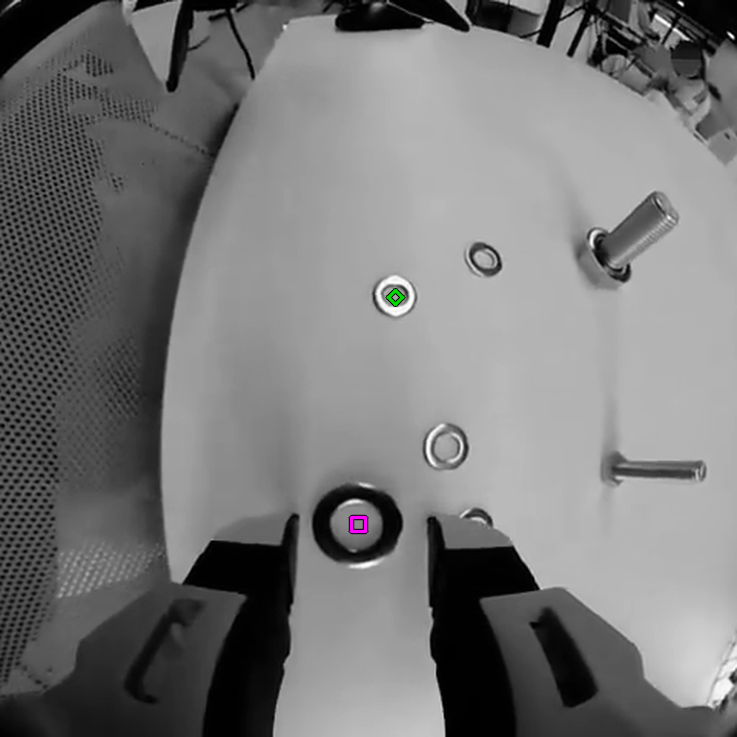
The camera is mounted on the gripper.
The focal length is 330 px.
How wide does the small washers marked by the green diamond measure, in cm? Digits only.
1.9
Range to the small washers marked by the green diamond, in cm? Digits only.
14.0
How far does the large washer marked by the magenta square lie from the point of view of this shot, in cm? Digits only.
12.3
